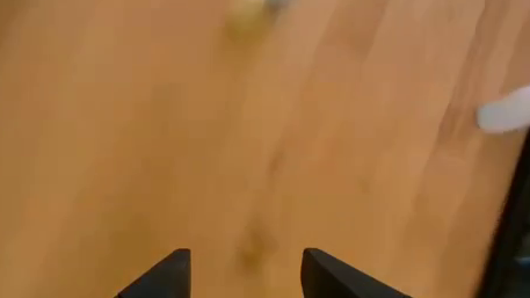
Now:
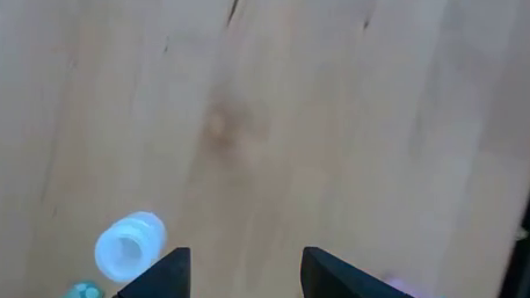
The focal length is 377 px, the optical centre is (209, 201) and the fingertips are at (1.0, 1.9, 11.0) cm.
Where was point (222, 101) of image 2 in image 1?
[256, 228]
